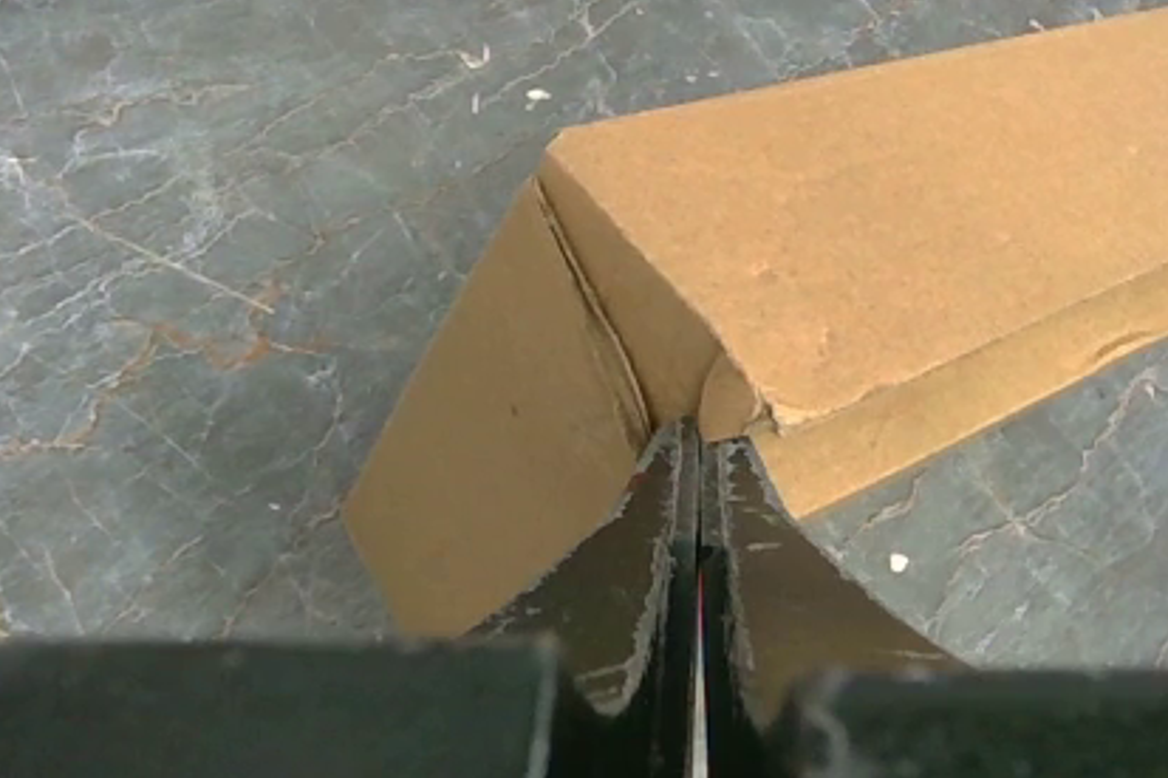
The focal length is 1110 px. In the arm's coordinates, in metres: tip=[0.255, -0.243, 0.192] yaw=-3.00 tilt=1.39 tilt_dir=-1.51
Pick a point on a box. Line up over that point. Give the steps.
Box: at (847, 267)
Where the gripper would land: (702, 450)
Gap right in the picture ≈ 0.014 m
Gap up in the picture ≈ 0.023 m
Picture right, in the arm's axes = (cos(yaw), sin(yaw)) = (cos(-3.00), sin(-3.00)) = (-0.990, -0.141)
Picture up, in the arm's axes = (-sin(yaw), cos(yaw)) = (0.141, -0.990)
Move = gap right × picture right + gap up × picture up = 0.014 × (-0.990, -0.141) + 0.023 × (0.141, -0.990) = (-0.011, -0.025) m
New position = tip + move = (0.255, -0.243) + (-0.011, -0.025) = (0.244, -0.268) m
Length of the move = √((-0.011)² + (-0.025)²) = 0.027 m
Lined up already (within 0.02 m)? 0.027 ≥ 0.02, so no
